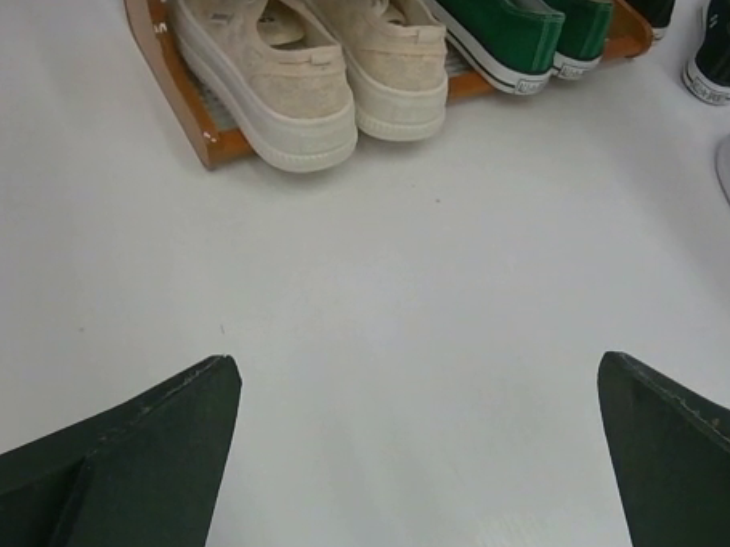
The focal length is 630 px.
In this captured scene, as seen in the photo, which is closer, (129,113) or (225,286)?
(225,286)

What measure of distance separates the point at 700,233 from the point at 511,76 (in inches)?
8.66

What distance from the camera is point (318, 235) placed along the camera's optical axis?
473mm

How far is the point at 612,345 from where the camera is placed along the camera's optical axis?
45.6 centimetres

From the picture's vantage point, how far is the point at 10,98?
1.647 feet

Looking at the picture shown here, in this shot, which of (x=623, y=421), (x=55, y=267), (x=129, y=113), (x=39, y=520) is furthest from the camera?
(x=129, y=113)

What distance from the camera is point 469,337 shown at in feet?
1.448

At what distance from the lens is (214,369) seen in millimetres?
136

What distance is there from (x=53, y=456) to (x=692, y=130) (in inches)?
26.54

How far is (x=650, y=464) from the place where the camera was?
0.111 metres

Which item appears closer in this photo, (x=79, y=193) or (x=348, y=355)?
(x=348, y=355)

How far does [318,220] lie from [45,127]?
21.8cm

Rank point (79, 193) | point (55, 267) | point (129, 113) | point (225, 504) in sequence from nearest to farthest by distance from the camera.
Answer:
point (225, 504), point (55, 267), point (79, 193), point (129, 113)

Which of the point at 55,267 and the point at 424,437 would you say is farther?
the point at 55,267

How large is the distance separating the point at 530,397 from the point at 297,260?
19.0cm

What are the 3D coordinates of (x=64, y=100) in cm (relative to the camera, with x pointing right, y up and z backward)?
(-23.4, 13.5, -50.9)

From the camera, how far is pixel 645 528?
113 millimetres

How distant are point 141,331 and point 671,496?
365 millimetres

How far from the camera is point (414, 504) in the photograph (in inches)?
14.60

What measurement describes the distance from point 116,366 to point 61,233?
111 mm

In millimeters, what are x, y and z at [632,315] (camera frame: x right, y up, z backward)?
(210, -33, -475)

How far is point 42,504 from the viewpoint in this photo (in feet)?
0.248

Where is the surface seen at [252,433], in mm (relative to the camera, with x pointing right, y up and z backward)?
(-67, -97, -382)
